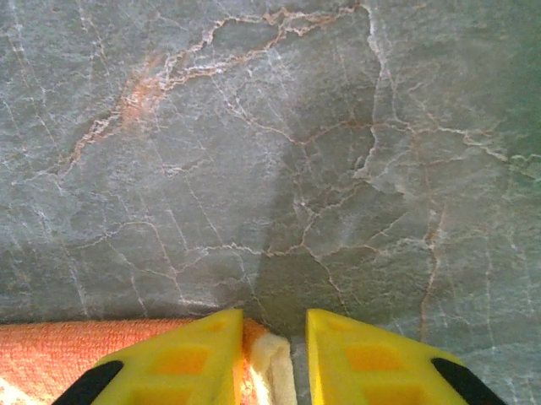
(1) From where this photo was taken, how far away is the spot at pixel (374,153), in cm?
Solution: About 8.0 cm.
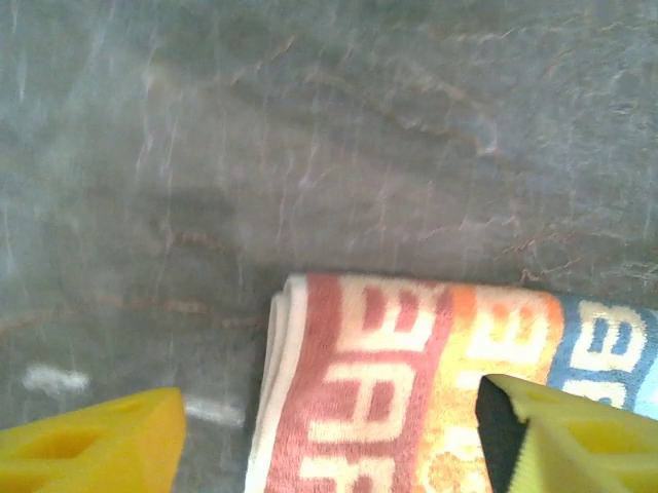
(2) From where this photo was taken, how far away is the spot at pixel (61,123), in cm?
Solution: About 14.2 cm.
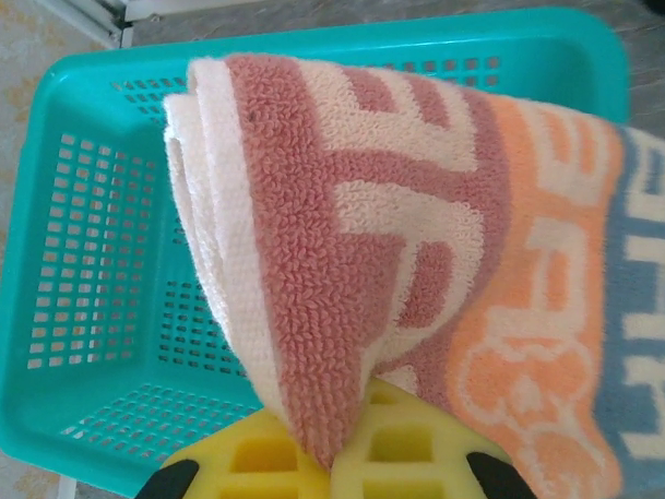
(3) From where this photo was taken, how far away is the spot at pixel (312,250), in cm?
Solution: About 7.0 cm.
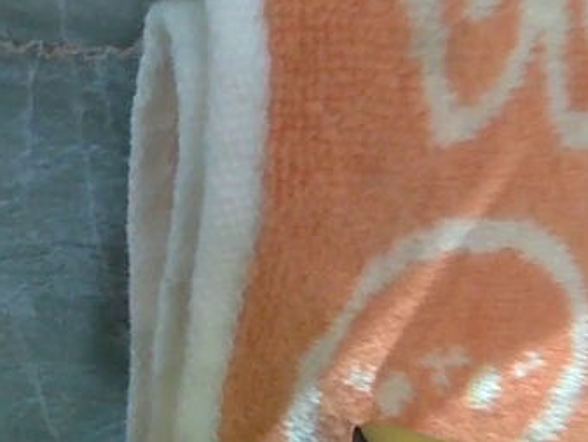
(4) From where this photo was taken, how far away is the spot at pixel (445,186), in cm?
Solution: About 9.2 cm.
